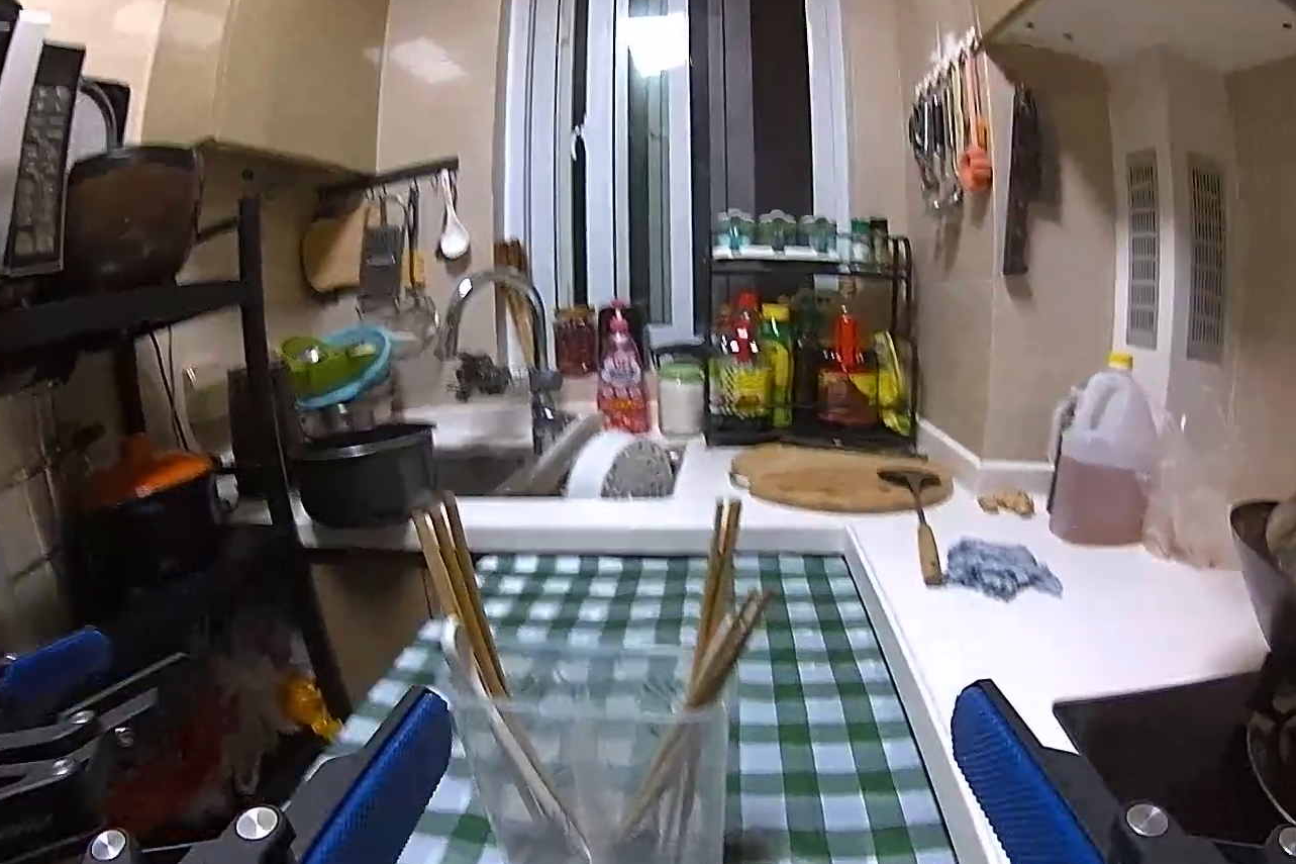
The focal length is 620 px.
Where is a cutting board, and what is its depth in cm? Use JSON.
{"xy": [775, 473], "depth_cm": 93.6}
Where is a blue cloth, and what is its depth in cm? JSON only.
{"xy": [977, 564], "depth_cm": 58.8}
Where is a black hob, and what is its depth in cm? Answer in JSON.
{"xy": [1156, 733], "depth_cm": 34.4}
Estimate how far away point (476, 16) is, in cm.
100.5
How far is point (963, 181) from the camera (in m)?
0.738
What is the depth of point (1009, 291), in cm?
75.1
